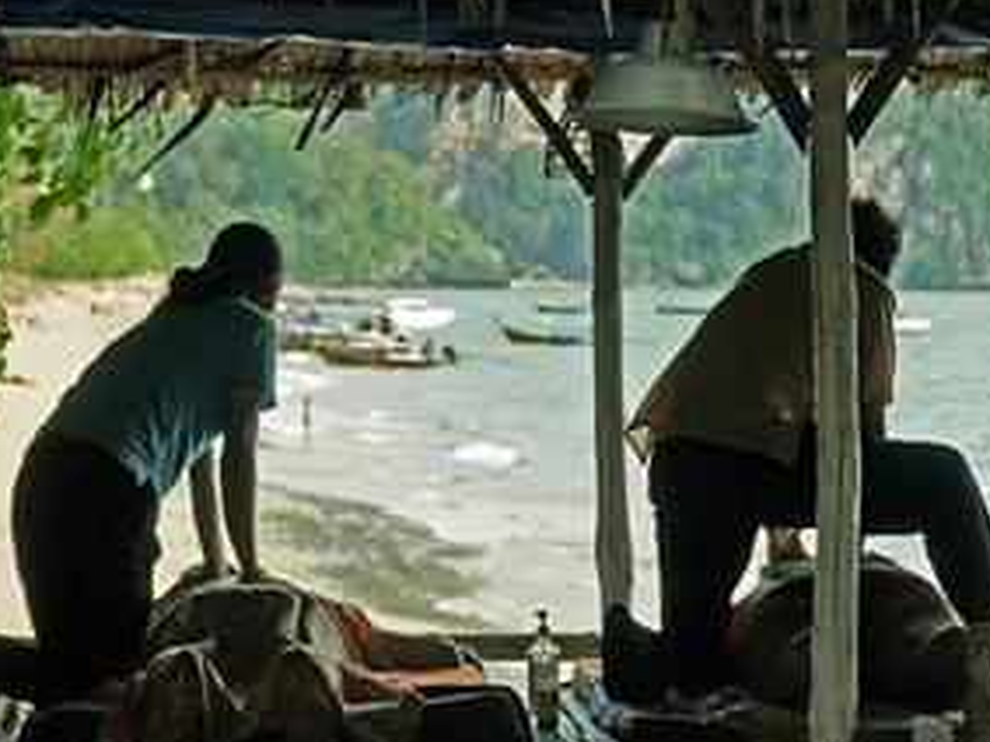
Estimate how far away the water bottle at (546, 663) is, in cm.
568.0
